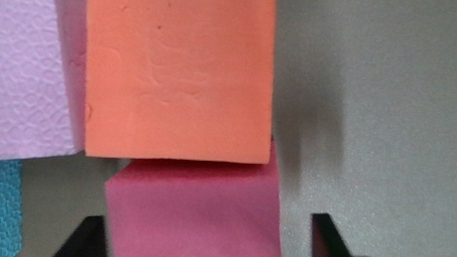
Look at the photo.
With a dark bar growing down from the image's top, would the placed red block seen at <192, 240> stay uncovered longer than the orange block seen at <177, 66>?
Yes
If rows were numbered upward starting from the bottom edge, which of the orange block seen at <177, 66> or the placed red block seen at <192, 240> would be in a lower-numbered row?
The placed red block
